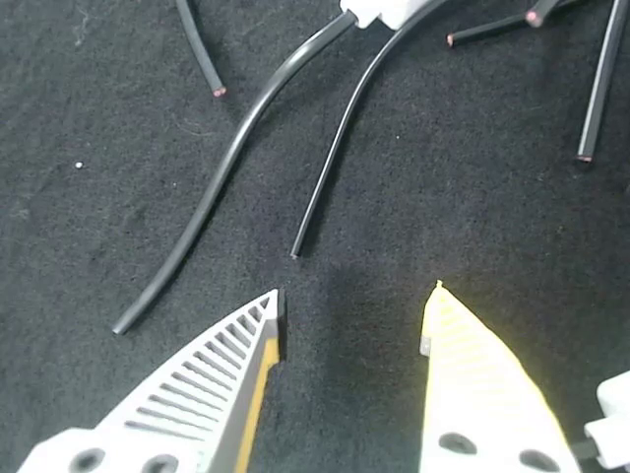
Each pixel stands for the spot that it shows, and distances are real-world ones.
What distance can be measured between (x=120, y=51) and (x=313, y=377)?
12.4 cm

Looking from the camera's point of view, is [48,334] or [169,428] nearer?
[169,428]

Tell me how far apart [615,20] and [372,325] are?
11.5 centimetres

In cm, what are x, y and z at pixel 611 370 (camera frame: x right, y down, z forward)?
(9.1, 4.2, 13.2)

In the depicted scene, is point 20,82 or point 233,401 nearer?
point 233,401

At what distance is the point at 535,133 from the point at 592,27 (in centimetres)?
3.6

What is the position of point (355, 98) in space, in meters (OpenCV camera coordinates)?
(0.016, -0.041, 0.140)

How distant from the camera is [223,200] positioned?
0.146 m

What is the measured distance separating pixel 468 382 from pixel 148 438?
2.42 inches

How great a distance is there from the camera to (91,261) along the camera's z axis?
150 mm

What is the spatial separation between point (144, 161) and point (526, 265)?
12.5 centimetres

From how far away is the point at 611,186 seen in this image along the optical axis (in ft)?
0.438

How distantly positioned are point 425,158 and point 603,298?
0.218 ft

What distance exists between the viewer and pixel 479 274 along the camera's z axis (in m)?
0.137

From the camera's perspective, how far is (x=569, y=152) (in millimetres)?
135

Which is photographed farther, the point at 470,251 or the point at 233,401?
the point at 470,251

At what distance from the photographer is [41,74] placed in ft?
0.503

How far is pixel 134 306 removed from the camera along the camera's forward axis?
0.147 m

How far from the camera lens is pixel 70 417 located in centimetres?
15.0

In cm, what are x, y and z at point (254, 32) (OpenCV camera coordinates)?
(-1.6, -6.3, 14.5)

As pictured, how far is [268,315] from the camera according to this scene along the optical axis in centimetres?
10.2
